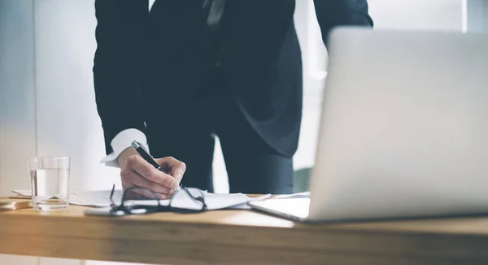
What is the longest dimension of the white shirt cuff at (x=124, y=145)?
Roughly 0.10 m.
Okay, and how long is the glass of water at (x=50, y=182)?
Roughly 0.07 m.
Estimate the real-world distance between the white shirt cuff at (x=124, y=145) and the pen at (x=149, y=158).
Roughly 0.13 m.
What is the longest dimension of the eyeglasses at (x=158, y=204)?
Roughly 0.13 m.
How long would a straight line from the black trousers at (x=233, y=139) to the glass of water at (x=50, y=182) be?
Roughly 0.73 m.
